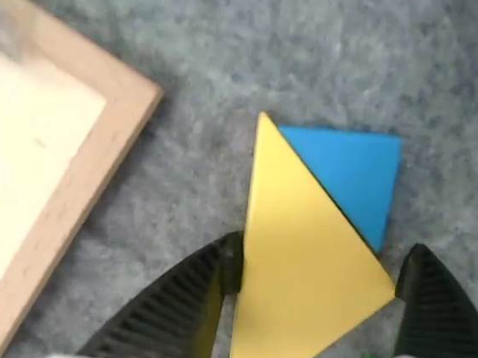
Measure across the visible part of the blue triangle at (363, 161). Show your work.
Actual size ~ 5.4 cm
Endpoints: (326, 191), (396, 136)
Size in pixels = sqrt((396 - 326)**2 + (191 - 136)**2) = 89 px
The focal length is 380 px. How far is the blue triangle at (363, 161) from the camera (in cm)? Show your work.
Depth = focal length * actual size / size in pixels = 380 * 5.4 / 89 = 23.1 cm
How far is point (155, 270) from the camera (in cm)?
25.1
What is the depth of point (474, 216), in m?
0.258
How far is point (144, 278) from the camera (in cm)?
25.1
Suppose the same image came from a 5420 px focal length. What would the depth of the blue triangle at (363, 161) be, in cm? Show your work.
Depth = focal length * actual size / size in pixels = 5420 * 5.4 / 89 = 328.9 cm
